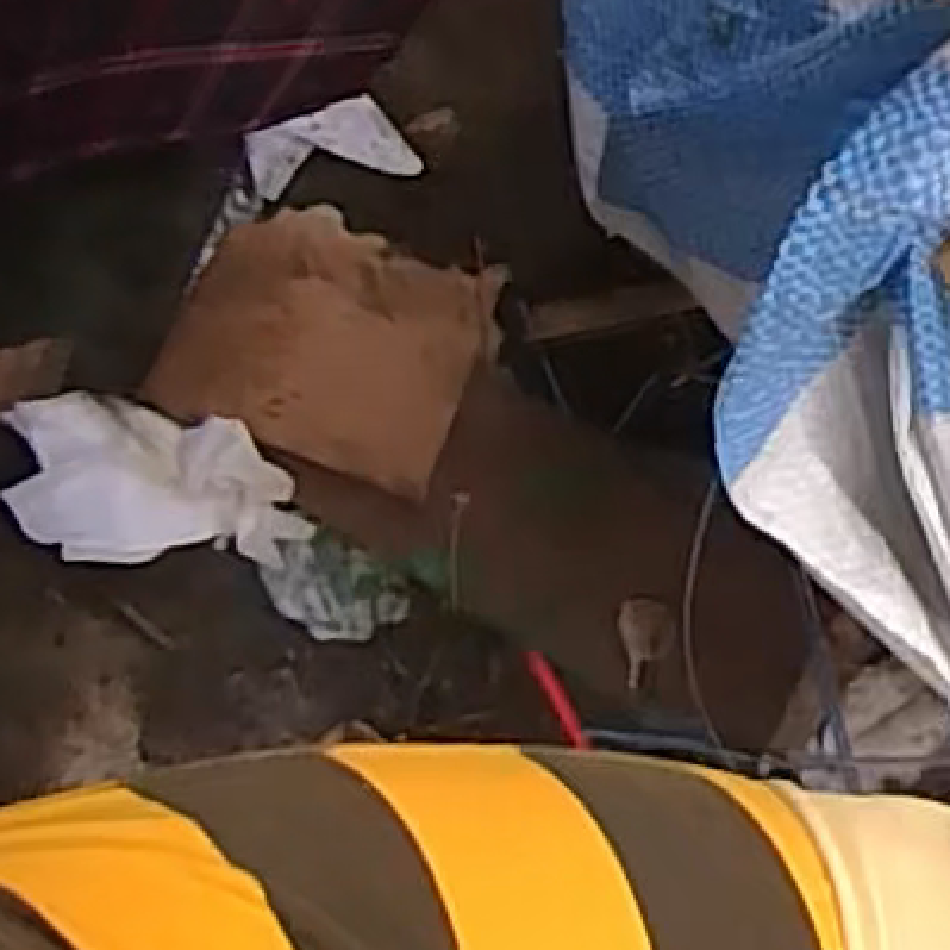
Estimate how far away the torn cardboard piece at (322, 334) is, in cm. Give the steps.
Endpoints: (189, 290), (467, 390)
True size: about 14.7 cm
Apparent size = sqrt((467 - 189)^2 + (390 - 290)^2) = 295 px
Focal length: about 1510 px
Distance = focal length * true size / apparent size = 1510 * 14.7 / 295 = 75.2 cm
